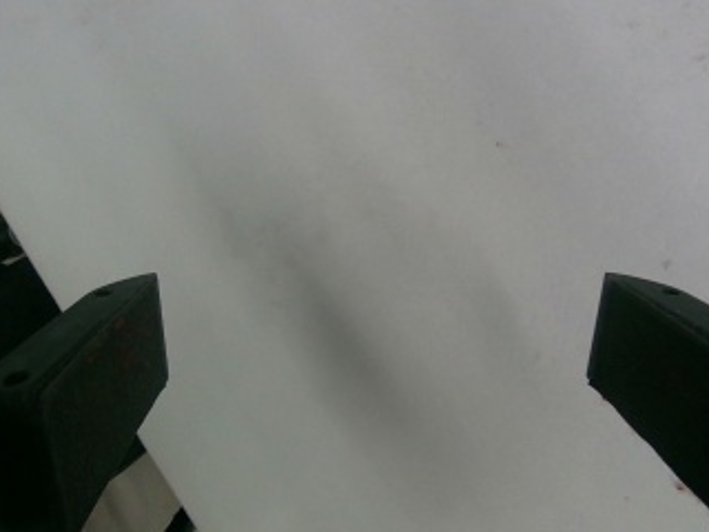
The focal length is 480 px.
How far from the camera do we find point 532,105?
0.463 ft

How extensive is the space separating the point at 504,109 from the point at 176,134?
3.87 inches

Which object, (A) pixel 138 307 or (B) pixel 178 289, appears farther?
(B) pixel 178 289

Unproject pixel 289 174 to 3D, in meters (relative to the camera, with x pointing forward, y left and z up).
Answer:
(0.145, 0.020, 0.028)

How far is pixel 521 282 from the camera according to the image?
0.475ft

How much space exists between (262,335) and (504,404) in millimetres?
77

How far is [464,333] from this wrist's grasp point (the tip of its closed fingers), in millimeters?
47

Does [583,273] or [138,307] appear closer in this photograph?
[138,307]

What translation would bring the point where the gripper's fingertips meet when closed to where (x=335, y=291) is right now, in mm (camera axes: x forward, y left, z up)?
(35, 10, -1)

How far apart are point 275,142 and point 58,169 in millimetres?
70

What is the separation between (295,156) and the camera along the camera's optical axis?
0.145 meters

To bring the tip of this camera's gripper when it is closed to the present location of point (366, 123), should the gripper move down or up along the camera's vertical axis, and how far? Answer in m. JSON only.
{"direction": "up", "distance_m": 0.049}

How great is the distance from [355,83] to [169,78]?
5.7 cm

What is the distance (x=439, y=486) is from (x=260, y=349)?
0.230 feet

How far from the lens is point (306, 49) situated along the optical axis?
0.465 feet

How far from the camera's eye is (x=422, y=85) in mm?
142

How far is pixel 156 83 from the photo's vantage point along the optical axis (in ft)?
0.471

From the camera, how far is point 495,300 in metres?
0.146

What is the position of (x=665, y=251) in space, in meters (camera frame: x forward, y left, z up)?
(0.143, -0.090, 0.004)

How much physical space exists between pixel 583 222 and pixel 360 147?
0.227ft

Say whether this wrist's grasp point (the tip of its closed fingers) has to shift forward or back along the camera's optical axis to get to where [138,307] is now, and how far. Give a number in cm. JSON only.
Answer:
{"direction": "back", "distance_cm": 2.9}

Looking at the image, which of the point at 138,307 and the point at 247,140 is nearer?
the point at 138,307

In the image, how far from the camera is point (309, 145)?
0.474 feet

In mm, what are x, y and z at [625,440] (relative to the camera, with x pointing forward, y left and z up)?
(147, -81, -52)

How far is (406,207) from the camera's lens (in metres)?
0.145
